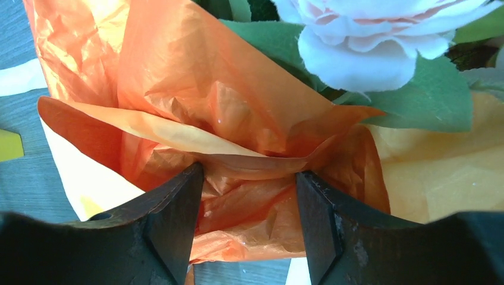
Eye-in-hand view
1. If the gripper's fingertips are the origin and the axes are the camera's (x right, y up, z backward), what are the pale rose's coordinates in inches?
(1.7, 2.2, 2.2)
